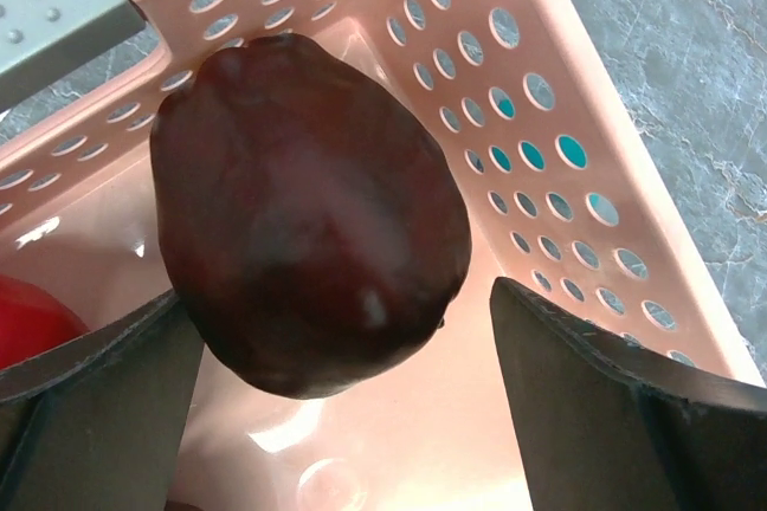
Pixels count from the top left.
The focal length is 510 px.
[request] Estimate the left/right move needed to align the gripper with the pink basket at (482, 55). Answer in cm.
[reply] right 3.2 cm
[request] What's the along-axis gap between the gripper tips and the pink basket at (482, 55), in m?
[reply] 0.028 m
